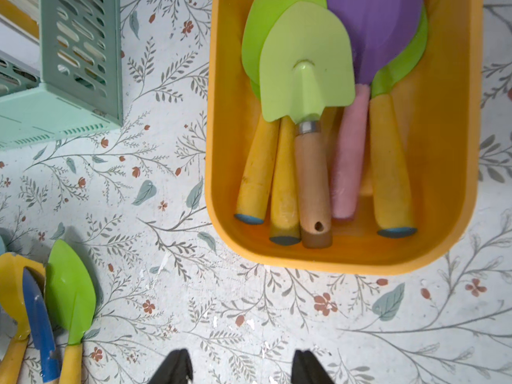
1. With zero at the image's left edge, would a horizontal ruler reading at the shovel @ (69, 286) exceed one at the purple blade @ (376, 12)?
no
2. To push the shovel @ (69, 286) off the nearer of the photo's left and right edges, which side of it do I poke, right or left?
right
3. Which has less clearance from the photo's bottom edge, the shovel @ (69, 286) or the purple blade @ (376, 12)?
the shovel
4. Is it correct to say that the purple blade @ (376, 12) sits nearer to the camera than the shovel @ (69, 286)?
yes
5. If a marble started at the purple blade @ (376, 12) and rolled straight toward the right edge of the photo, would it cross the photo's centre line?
no
